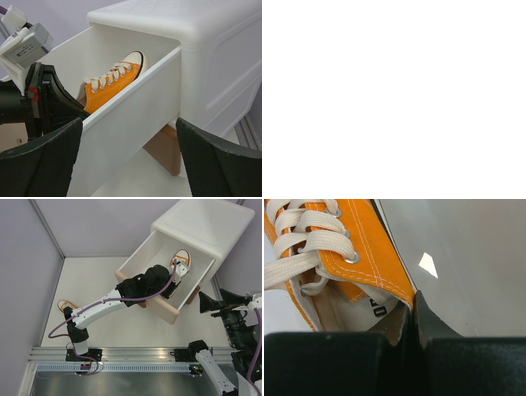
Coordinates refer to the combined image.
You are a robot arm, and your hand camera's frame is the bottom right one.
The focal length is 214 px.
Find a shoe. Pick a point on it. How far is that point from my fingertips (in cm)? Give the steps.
Where the fingertips would meet: pixel (411, 295), depth ≈ 14.9 cm
Shoe: pixel (329, 219), depth ≈ 11.7 cm
Forward = object depth - fingertip depth = 11.7 - 14.9 = -3.2 cm
Right of the fingertips ≈ -4.5 cm
Down from the fingertips ≈ -4.6 cm
Straight-line distance = sqrt(forward^2 + right^2 + down^2) = sqrt((-3.2)^2 + (-4.5)^2 + (-4.6)^2) = 7.2 cm
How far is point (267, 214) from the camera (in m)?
0.128
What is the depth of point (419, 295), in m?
0.131
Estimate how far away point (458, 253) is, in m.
0.227
